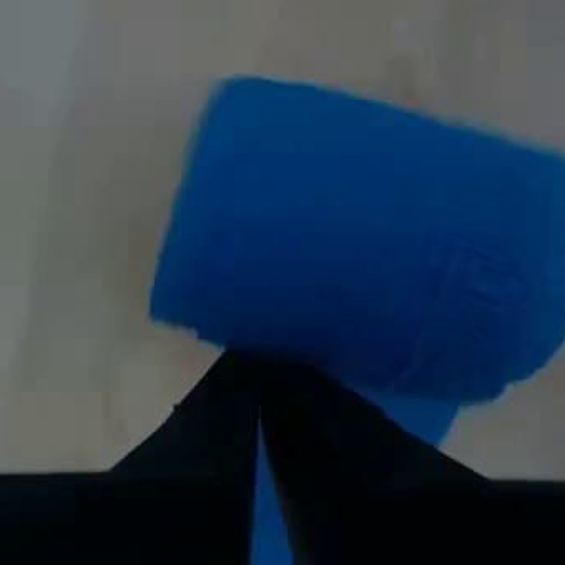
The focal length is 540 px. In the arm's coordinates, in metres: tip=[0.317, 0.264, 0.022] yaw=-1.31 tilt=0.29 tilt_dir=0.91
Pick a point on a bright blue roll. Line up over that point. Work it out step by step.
Bright blue roll: at (374, 235)
Spot straight below the gripper: (272, 335)
Offset right in the picture ≈ 0.019 m
Offset up in the picture ≈ 0.026 m
Picture right, in the arm's axes = (cos(yaw), sin(yaw)) = (cos(-1.31), sin(-1.31)) = (0.258, -0.966)
Picture up, in the arm's axes = (-sin(yaw), cos(yaw)) = (0.966, 0.258)
Move = offset right · picture right + offset up · picture up = 0.019 · (0.258, -0.966) + 0.026 · (0.966, 0.258) = (0.030, -0.012) m
New position = tip + move = (0.317, 0.264) + (0.030, -0.012) = (0.347, 0.252) m
Distance to move = √(0.030² + (-0.012)²) = 0.032 m
Already lined up (within 0.02 m)? 0.032 ≥ 0.02, so no
